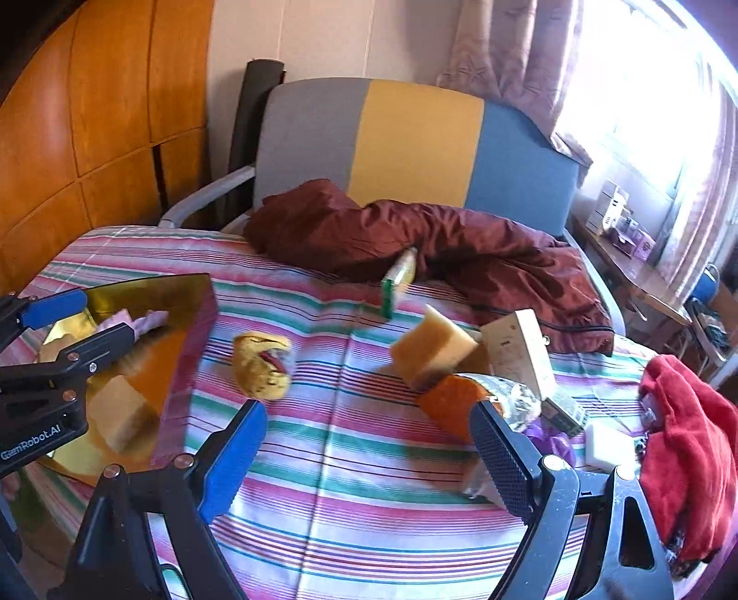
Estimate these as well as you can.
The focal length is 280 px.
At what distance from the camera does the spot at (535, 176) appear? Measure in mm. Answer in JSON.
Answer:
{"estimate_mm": 704}
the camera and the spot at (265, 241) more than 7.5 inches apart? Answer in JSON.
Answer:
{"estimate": true}
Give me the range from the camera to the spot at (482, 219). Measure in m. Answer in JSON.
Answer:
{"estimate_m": 0.378}
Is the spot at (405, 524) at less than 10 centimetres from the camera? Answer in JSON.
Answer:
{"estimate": false}
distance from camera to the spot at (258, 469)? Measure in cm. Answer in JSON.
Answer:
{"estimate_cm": 21.0}
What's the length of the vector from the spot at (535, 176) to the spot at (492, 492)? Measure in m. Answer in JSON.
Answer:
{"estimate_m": 0.906}
